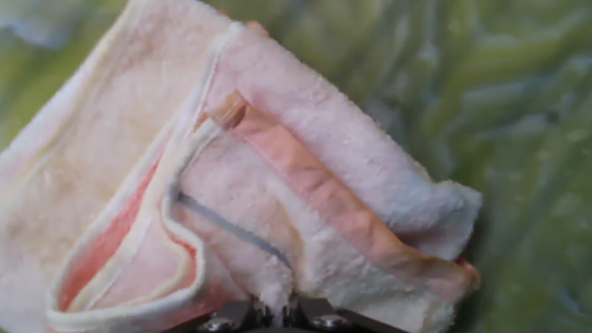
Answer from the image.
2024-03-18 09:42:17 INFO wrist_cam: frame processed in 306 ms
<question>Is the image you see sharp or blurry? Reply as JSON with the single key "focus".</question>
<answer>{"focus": "blurry"}</answer>
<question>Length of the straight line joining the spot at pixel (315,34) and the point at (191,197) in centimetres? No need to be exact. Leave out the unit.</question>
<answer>13</answer>
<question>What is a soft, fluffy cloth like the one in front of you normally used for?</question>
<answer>A soft, fluffy cloth like this is normally used for drying or wiping things.</answer>
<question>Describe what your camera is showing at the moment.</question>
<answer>A crumpled pale pink and white fabric item with light edging lies on a mottled green surface, with dark gripper tips at the bottom edge of the view.</answer>
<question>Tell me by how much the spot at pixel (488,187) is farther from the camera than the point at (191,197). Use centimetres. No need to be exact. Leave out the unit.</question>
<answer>10</answer>
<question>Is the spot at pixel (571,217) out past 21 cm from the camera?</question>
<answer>yep</answer>
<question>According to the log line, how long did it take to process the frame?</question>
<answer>The frame took 306 ms to process.</answer>
